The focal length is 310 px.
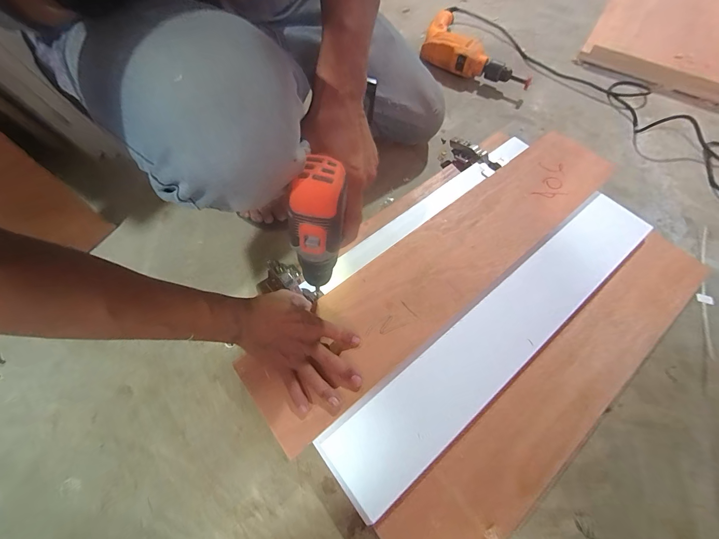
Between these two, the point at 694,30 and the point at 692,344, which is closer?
the point at 692,344

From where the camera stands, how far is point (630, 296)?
48.1 cm

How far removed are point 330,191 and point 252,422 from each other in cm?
33.8

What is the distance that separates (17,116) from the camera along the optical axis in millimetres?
566

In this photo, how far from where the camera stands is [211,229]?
1.851 ft

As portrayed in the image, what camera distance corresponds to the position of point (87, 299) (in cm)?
24.6

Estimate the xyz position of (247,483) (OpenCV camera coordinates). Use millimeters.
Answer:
(-140, 268, 390)

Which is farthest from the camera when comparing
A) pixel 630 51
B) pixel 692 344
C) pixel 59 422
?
pixel 630 51

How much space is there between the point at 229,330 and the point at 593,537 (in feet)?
1.587

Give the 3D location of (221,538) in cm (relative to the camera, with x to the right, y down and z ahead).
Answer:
(-16.1, 31.5, 36.5)

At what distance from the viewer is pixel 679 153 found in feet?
2.184

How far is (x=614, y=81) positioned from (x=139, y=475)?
1.225m

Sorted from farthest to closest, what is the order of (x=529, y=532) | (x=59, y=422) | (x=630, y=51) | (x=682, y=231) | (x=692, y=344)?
(x=630, y=51)
(x=682, y=231)
(x=692, y=344)
(x=59, y=422)
(x=529, y=532)

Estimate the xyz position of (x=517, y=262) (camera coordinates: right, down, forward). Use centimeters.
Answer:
(24.1, -1.1, 47.6)

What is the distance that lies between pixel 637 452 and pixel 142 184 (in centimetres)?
93.8

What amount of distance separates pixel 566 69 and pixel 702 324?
2.249 ft

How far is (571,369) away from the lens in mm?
428

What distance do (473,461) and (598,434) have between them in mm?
183

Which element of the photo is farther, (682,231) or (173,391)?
(682,231)

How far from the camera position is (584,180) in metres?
0.550

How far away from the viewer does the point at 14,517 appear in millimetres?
370

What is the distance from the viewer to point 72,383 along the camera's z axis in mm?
443

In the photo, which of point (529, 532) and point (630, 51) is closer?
point (529, 532)
